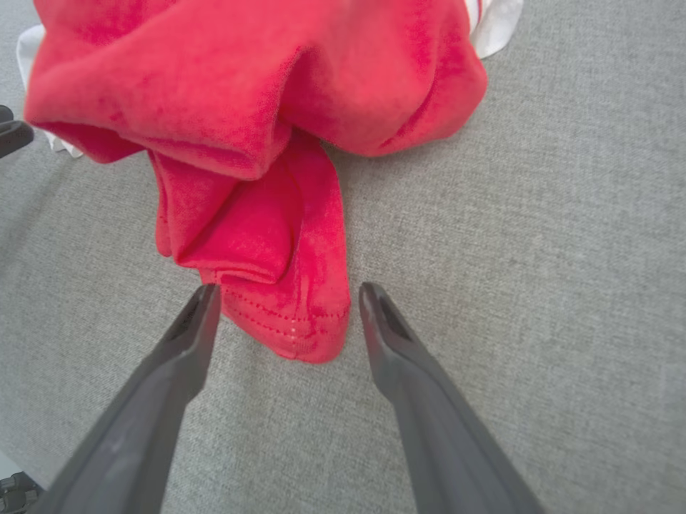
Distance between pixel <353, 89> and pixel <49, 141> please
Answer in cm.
About 18.9 cm
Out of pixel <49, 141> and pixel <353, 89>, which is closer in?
Pixel <353, 89>
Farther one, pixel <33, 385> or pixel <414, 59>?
Pixel <33, 385>
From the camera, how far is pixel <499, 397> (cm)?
About 10.7 cm
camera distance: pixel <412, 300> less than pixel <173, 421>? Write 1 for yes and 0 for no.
0
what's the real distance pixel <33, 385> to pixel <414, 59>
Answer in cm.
About 19.8 cm
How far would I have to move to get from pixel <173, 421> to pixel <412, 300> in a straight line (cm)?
About 7.8 cm
